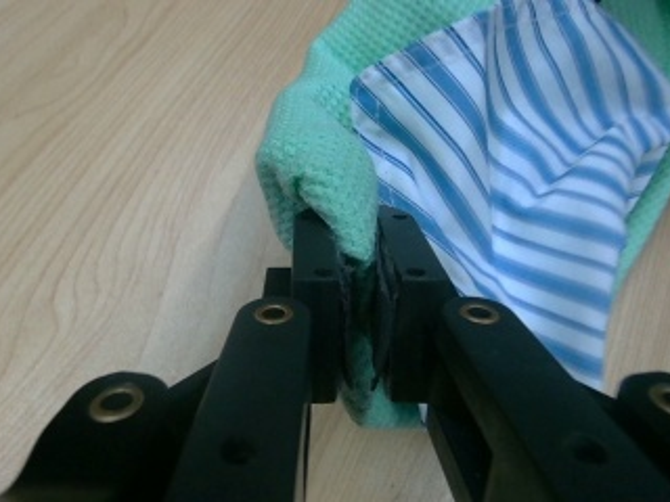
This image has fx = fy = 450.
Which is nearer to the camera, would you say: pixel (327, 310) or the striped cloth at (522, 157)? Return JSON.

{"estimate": "pixel (327, 310)"}

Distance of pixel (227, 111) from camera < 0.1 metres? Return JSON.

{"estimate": false}

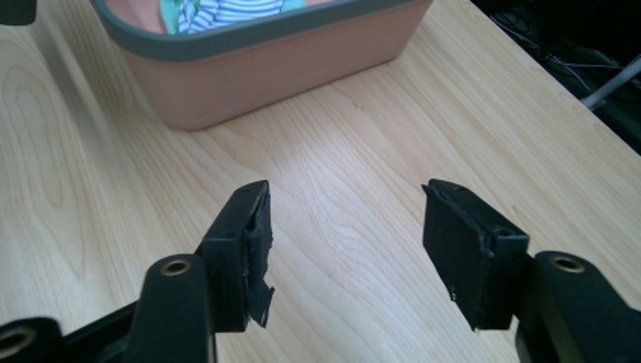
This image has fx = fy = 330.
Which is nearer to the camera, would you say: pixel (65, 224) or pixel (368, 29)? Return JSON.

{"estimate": "pixel (65, 224)"}

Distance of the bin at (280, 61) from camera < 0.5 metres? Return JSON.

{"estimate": true}

